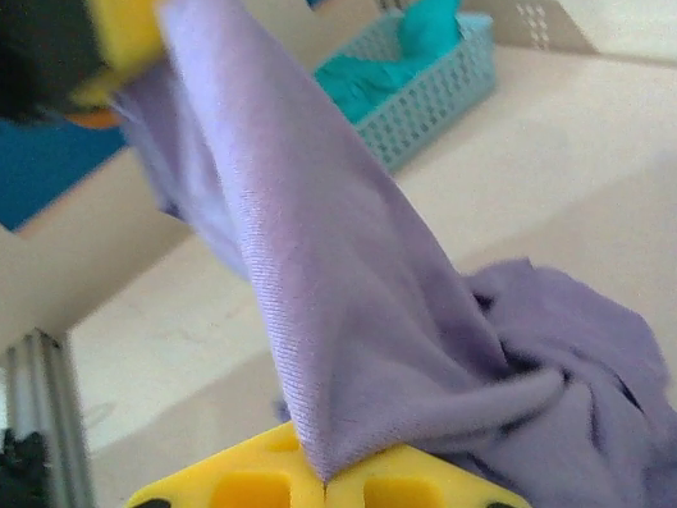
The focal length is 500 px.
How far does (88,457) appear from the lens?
0.486 m

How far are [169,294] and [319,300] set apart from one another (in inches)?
22.61

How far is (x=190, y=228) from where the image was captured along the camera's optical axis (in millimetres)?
715

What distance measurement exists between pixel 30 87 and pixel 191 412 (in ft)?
1.152

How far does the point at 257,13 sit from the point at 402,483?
0.743 meters

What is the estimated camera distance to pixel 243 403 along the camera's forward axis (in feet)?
1.478

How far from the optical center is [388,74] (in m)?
0.667

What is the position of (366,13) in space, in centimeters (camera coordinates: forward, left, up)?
(79.3, -4.4, 37.6)

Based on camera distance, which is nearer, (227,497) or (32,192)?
(227,497)

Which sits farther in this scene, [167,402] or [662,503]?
[167,402]

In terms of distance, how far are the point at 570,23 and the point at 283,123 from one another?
0.608m

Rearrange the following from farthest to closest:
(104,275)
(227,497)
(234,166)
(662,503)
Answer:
(104,275)
(662,503)
(234,166)
(227,497)

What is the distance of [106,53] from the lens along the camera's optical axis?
0.578ft

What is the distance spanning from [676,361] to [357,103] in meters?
0.453

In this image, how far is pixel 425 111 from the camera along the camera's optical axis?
58.1 cm

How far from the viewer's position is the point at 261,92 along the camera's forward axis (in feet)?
0.355

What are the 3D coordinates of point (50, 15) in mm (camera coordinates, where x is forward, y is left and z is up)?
(174, 101, 84)

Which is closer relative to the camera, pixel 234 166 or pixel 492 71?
pixel 234 166

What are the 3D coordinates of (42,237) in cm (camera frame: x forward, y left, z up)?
(66.1, 39.9, 2.2)

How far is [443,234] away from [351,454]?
17.08 inches

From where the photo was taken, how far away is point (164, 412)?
0.485 meters

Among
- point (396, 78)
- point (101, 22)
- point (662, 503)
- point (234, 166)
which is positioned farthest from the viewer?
point (396, 78)

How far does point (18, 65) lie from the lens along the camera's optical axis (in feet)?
0.621
